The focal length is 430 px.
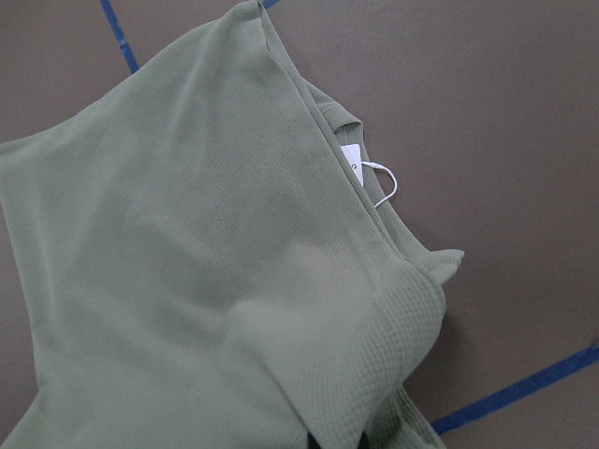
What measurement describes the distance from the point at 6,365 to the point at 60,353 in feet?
0.251

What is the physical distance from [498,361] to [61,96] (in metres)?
0.488

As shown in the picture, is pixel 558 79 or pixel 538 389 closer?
pixel 538 389

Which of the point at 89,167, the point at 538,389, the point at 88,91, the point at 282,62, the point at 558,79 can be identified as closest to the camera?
the point at 538,389

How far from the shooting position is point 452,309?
31.6cm

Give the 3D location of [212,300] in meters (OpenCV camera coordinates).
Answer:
(-0.069, 0.061, 0.340)

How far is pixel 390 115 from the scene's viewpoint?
364 mm

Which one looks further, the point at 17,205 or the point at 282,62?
the point at 17,205

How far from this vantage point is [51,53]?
0.487 meters

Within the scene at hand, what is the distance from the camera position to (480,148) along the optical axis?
339 millimetres

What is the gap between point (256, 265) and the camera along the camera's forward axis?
0.334m

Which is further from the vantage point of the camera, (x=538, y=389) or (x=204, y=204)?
(x=204, y=204)

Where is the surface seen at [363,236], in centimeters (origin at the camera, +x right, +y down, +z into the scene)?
(4.6, 1.0, 31.9)

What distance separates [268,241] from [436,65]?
20.5 cm

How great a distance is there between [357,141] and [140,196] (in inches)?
7.70

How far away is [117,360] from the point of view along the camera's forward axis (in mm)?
354

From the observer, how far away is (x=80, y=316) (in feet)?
1.236

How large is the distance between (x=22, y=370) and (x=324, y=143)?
0.345 meters

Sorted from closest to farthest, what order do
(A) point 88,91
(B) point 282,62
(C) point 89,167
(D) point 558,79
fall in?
(D) point 558,79, (B) point 282,62, (C) point 89,167, (A) point 88,91

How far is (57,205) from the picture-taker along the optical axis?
16.69 inches

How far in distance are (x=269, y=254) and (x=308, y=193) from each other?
57 mm

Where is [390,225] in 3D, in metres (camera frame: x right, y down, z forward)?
(0.071, 0.002, 0.339)

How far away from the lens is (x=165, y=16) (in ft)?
1.496
